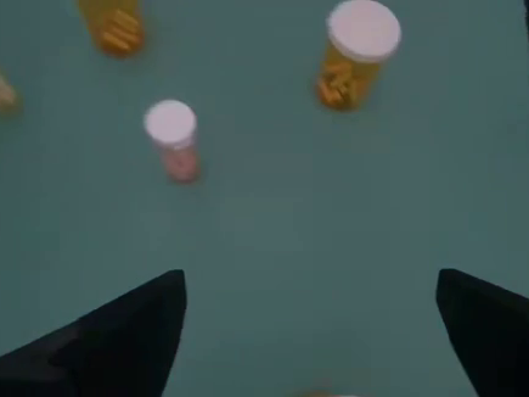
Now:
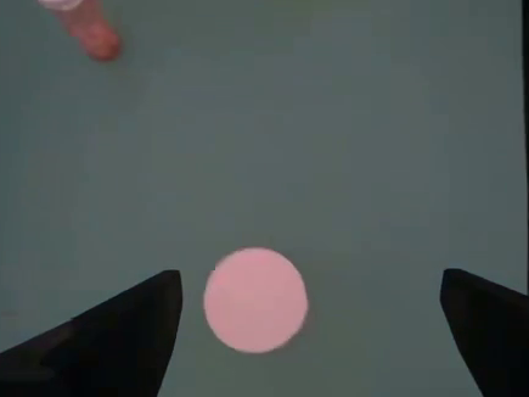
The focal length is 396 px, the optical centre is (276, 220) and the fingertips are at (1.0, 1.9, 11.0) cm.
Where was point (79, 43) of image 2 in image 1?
[166, 169]
